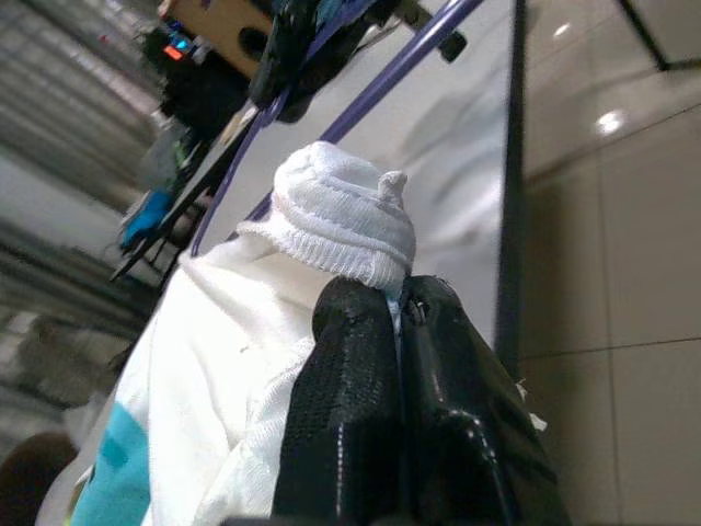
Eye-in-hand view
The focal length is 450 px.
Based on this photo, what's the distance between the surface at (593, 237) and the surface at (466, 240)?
Measured in 3D, the distance from the surface at (593, 237) to the surface at (466, 240) is 81.6 centimetres.
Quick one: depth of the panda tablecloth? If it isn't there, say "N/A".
N/A
